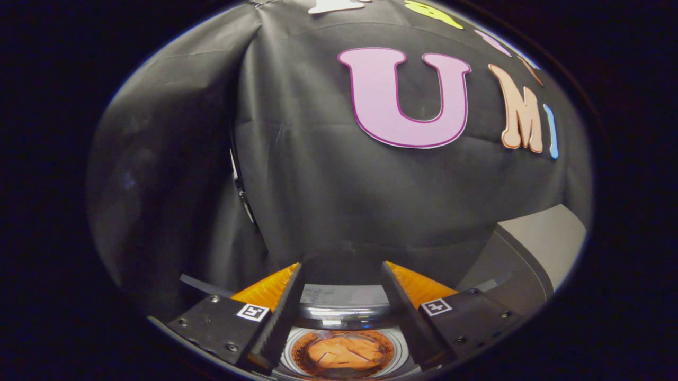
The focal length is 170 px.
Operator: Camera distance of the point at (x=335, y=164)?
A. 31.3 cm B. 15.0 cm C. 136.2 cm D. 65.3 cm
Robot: A
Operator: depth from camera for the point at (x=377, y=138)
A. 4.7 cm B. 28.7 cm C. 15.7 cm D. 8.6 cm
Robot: B
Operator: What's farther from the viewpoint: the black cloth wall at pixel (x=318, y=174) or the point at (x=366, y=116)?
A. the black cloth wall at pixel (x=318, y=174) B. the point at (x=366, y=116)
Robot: A
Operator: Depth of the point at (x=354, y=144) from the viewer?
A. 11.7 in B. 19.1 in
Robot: A
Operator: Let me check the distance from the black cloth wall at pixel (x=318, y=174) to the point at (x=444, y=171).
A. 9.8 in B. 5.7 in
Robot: A
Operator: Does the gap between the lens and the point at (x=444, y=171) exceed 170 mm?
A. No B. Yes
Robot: B
